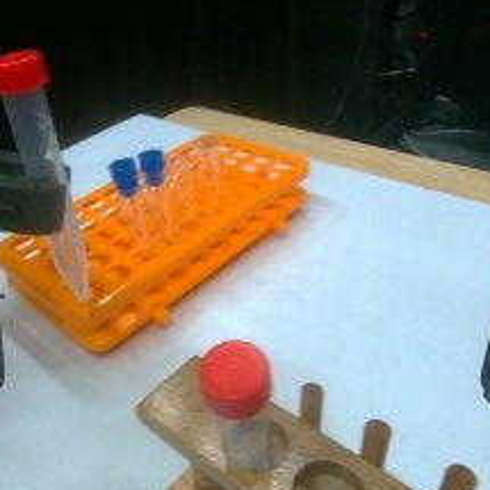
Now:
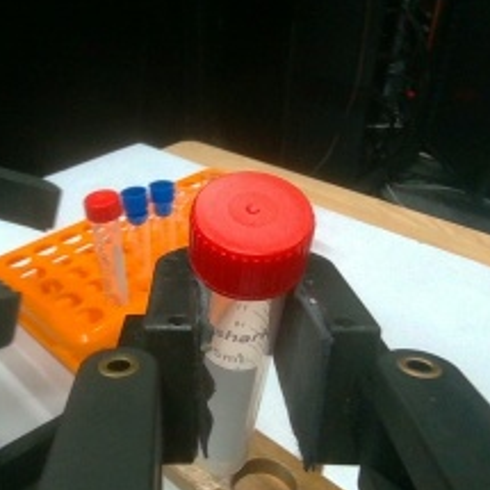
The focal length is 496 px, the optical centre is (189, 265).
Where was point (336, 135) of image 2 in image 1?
[346, 87]
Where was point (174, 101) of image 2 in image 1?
[177, 68]
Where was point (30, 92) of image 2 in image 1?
hidden
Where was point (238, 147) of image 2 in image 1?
[246, 109]
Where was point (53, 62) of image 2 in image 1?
[51, 41]
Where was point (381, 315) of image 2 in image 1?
[387, 266]
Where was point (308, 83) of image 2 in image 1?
[313, 35]
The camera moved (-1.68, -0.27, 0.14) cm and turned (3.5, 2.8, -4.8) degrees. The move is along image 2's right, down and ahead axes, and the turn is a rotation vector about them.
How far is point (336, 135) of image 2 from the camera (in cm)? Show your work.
Same point in image 1: (346, 87)
Lens distortion: small
Without the rotation = (346, 87) rotated by (-3.5, -2.8, 4.8) degrees = (330, 135)
Disparity in x = 330 - 336 = -6 px, too small to triangulate
Depth: about 156.8 cm
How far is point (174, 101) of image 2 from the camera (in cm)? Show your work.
Same point in image 1: (177, 68)
Lens distortion: small
Without the rotation = (177, 68) rotated by (-3.5, -2.8, 4.8) degrees = (168, 101)
Disparity in x = 168 - 174 = -6 px, too small to triangulate
Depth: about 165.5 cm
